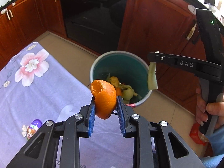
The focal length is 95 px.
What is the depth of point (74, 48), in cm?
98.0
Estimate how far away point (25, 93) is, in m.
0.20
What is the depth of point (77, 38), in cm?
86.1
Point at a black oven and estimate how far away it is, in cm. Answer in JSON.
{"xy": [93, 15], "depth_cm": 54.1}
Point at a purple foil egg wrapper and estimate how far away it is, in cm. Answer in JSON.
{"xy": [34, 125], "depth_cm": 14.9}
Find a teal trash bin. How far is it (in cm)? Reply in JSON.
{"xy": [99, 66], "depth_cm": 37.8}
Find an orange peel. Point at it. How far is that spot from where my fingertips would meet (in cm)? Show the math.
Where the fingertips would meet: pixel (105, 100), depth ~ 13.1 cm
Orange peel: pixel (104, 97), depth ~ 9.7 cm
Forward = object depth - fingertip depth = 9.7 - 13.1 = -3.4 cm
Right of the fingertips ~ -0.2 cm
Down from the fingertips ~ -1.2 cm
Straight-line distance = sqrt(forward**2 + right**2 + down**2) = sqrt((-3.4)**2 + (-0.2)**2 + (-1.2)**2) = 3.6 cm
